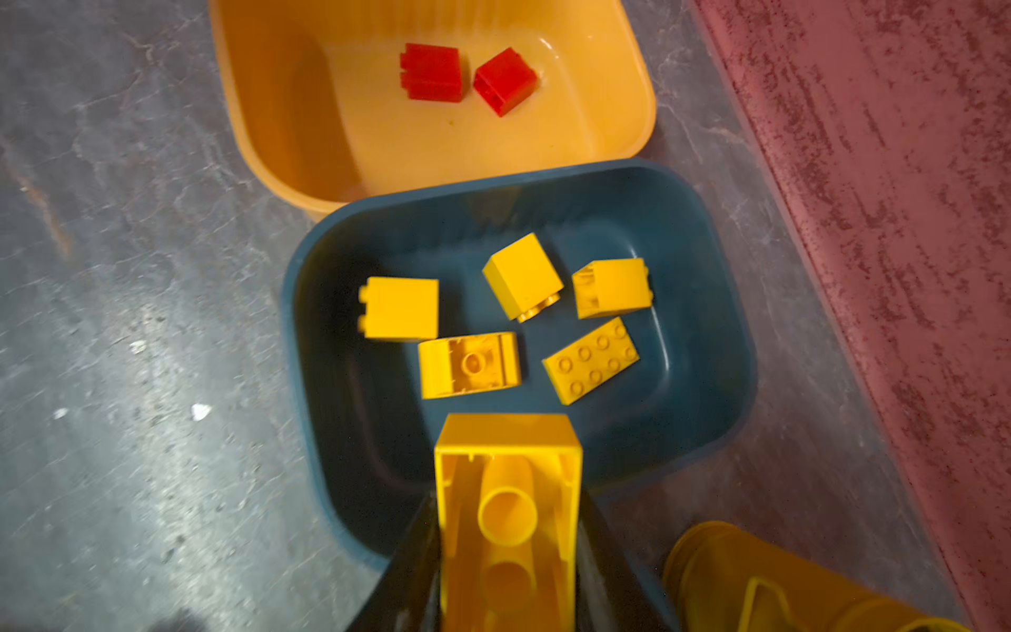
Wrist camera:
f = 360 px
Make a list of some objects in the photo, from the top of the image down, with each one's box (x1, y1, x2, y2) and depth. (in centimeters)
- yellow plastic container: [210, 0, 656, 220]; 24.5 cm
- red toy brick: [400, 43, 463, 102]; 25.6 cm
- red toy brick: [473, 47, 538, 117]; 26.7 cm
- dark blue plastic bin: [282, 160, 756, 564]; 21.2 cm
- yellow plastic container: [663, 522, 968, 632]; 20.6 cm

